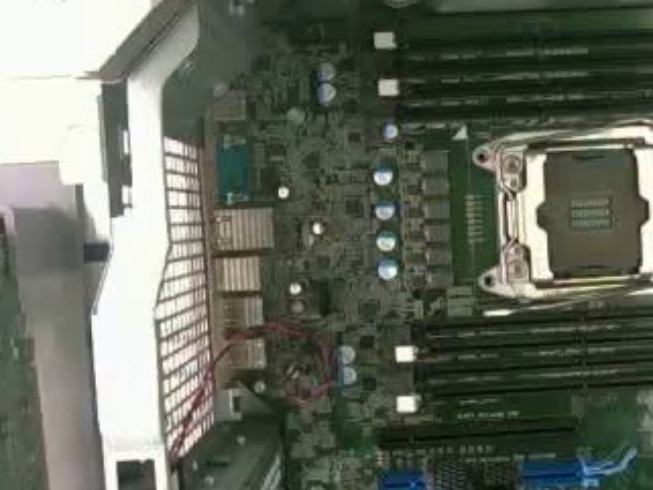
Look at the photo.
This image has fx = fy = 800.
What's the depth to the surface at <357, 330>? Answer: 0.361 m.
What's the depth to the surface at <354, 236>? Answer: 0.360 m.
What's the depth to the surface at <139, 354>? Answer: 0.217 m.
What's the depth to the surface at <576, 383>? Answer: 0.350 m.
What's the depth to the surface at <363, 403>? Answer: 0.363 m.
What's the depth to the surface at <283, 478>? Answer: 0.360 m.
